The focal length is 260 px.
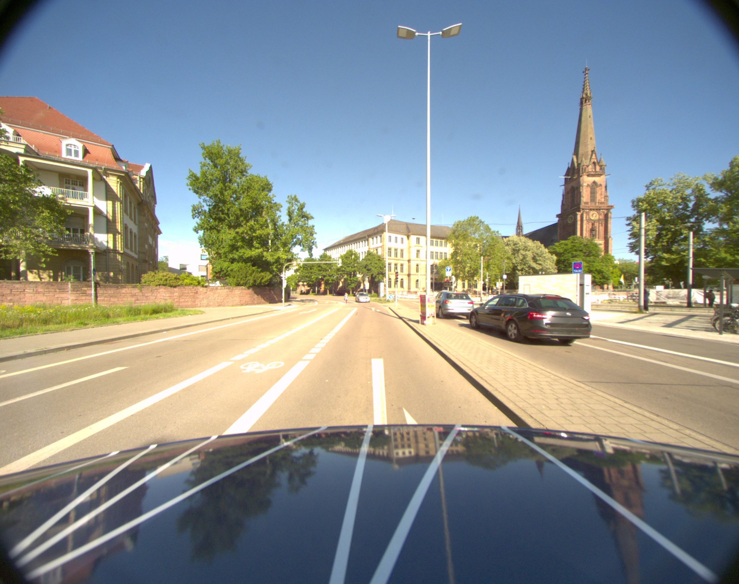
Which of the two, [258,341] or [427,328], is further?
[427,328]

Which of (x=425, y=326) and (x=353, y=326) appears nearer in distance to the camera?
(x=425, y=326)

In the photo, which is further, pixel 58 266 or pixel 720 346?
pixel 58 266

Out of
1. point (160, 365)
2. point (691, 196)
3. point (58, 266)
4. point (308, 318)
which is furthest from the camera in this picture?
point (691, 196)

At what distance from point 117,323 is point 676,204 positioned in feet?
237

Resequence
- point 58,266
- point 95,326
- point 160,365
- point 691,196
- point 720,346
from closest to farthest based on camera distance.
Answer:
point 160,365 < point 720,346 < point 95,326 < point 58,266 < point 691,196

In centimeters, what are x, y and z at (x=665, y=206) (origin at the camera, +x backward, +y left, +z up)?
(-4166, -4726, 1419)

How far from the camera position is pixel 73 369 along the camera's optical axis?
633cm

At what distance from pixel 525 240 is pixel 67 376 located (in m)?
76.3

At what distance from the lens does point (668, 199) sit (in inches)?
1601

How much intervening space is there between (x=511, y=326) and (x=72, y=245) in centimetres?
4201

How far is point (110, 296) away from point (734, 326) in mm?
36204

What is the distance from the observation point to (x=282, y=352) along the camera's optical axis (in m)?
7.49

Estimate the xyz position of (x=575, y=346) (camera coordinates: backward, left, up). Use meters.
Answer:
(-7.48, -5.90, -1.50)

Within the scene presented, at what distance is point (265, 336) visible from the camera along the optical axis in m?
10.5

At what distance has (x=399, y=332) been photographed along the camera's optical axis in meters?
10.6

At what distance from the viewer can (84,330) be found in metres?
11.1

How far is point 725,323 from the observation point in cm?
996

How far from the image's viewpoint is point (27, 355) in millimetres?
7295

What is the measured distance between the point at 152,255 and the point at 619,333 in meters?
63.0

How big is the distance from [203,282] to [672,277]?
6815 cm

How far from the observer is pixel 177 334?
11508mm

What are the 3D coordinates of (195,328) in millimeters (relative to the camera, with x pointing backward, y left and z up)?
(-13622, 9217, -1742)
